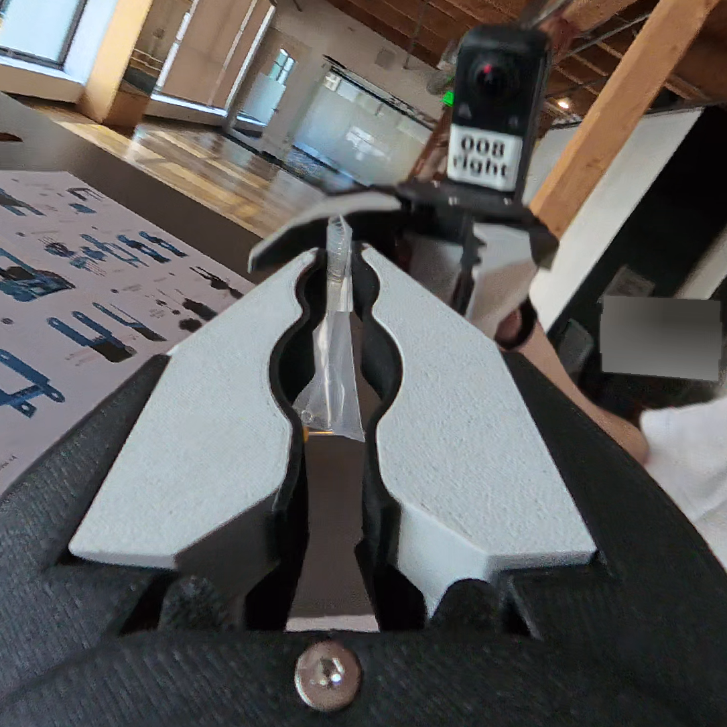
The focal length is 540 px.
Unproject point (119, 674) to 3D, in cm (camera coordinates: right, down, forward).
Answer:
(-2.3, 2.8, 5.4)

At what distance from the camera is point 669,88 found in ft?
15.063

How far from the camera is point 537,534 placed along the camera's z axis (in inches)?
2.76

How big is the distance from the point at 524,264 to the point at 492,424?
135mm

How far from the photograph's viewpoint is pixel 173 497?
73 mm

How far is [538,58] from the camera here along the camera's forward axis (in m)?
0.239

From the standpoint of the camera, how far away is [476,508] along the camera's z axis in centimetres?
7.3

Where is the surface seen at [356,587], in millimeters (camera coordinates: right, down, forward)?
(-4, 110, 290)

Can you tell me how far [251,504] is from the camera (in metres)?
0.072

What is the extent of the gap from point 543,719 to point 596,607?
1.6 cm

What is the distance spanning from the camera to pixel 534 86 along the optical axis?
24.8cm

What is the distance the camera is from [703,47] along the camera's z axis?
4260 millimetres

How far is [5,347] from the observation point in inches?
11.11

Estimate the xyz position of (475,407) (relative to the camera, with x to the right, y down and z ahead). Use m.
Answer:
(0.017, 0.006, 0.086)
